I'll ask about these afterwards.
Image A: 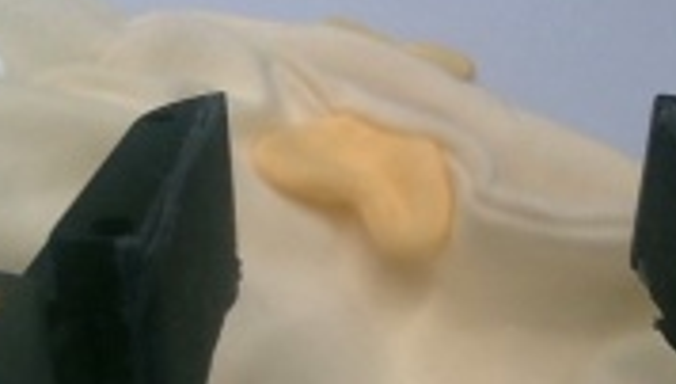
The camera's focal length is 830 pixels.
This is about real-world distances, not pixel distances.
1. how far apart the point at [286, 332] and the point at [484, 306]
My estimate is 4.3 cm.
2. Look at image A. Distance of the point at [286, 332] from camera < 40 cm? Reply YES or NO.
YES
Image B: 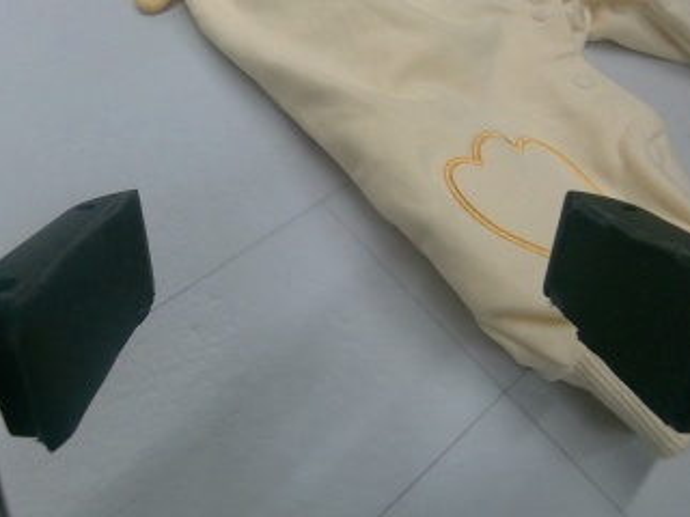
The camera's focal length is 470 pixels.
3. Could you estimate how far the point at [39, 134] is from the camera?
Approximately 18.4 cm.
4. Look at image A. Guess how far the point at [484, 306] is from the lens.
Approximately 17.4 cm.
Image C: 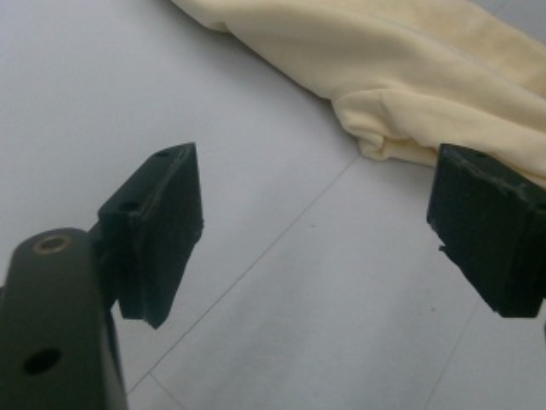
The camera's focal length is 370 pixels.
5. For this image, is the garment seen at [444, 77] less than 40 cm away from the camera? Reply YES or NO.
YES
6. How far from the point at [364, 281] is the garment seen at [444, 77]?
About 11.9 cm.
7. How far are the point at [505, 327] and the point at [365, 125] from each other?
The distance is about 12.3 cm.
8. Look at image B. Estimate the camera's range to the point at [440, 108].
About 17.8 cm from the camera.
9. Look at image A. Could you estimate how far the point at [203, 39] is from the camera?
That's 19.1 cm.
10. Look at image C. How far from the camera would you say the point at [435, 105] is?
It's roughly 19.1 cm from the lens.
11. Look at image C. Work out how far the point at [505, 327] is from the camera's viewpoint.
16.8 cm or so.
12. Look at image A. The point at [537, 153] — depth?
21.0 cm from the camera.
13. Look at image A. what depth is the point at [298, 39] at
21.2 cm or so.
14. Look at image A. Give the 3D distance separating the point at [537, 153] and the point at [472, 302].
Best guess: 5.4 cm.
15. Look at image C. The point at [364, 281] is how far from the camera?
About 17.3 cm.
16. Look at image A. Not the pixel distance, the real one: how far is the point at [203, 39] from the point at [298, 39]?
They're about 2.9 cm apart.
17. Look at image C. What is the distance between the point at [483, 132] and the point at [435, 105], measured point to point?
It comes to 2.8 cm.
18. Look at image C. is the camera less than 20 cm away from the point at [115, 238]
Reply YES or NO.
YES
